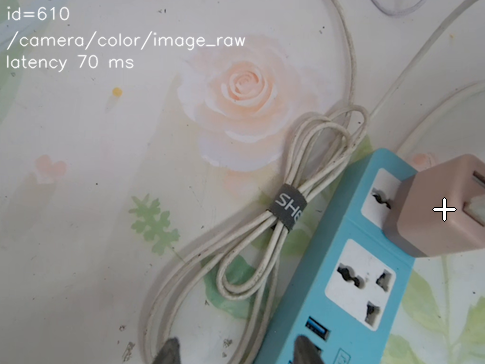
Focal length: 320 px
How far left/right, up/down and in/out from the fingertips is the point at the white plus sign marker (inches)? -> 4 inches to the right / 0 inches up / 2 inches forward
